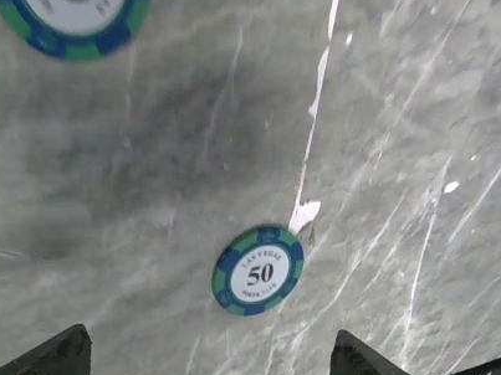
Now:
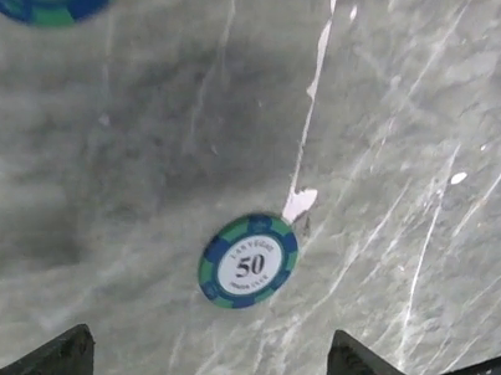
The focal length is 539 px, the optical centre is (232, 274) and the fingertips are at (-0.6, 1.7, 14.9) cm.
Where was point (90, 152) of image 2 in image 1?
[113, 172]
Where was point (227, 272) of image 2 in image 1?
[238, 281]
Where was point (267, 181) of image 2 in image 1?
[274, 195]
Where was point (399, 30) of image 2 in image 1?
[391, 53]
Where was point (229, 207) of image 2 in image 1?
[240, 220]
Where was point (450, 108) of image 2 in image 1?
[441, 122]
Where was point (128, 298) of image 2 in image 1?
[147, 308]
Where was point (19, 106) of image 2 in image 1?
[51, 132]
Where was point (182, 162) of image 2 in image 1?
[196, 178]
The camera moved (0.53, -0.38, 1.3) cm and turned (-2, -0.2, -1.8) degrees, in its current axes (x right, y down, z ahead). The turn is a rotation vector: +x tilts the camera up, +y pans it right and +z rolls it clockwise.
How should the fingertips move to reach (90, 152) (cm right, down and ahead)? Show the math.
In image 1: (113, 172)
Lens distortion: small
Corrected for the turn = (113, 172) rotated by (2, 0.2, 1.8) degrees = (118, 149)
Shift in x = 118 − 90 = 28 px
Pixels from centre = 118 − 232 = -114 px
Depth = (focal length × move right − pixels from centre × move ahead) ÷ shift = (539 × 0.53 − (-114) × 1.3) ÷ 28 = (285.67 − (-148.2)) ÷ 28 = 433.87 ÷ 28 = 15.5 cm
Right of the camera = (x − centre x) × depth ÷ focal length = (90 − 232) × 15.5 ÷ 539 = -4.1 cm
Down from the camera = (y − centre y) × depth ÷ focal length = (152 − 274) × 15.5 ÷ 539 = -3.5 cm
Offset = (right, down, depth) − fingertips = (-4.1, -3.5, 15.5) − (-0.6, 1.7, 14.9) = (-3.5, -5.2, 0.6) cm
Would the fingertips close on that exact spot? no
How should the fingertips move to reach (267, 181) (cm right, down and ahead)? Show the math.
In image 1: (274, 195)
Lens distortion: small
Corrected for the turn = (274, 195) rotated by (2, 0.2, 1.8) degrees = (279, 177)
Shift in x = 279 − 267 = 12 px
Pixels from centre = 279 − 232 = 47 px
Depth = (focal length × move right − pixels from centre × move ahead) ÷ shift = (539 × 0.53 − 47 × 1.3) ÷ 12 = (285.67 − 61.1) ÷ 12 = 224.57 ÷ 12 = 18.7 cm
Right of the camera = (x − centre x) × depth ÷ focal length = (267 − 232) × 18.7 ÷ 539 = 1.2 cm
Down from the camera = (y − centre y) × depth ÷ focal length = (181 − 274) × 18.7 ÷ 539 = -3.2 cm
Offset = (right, down, depth) − fingertips = (1.2, -3.2, 18.7) − (-0.6, 1.7, 14.9) = (1.8, -4.9, 3.8) cm
Would the fingertips close on that exact spot? no
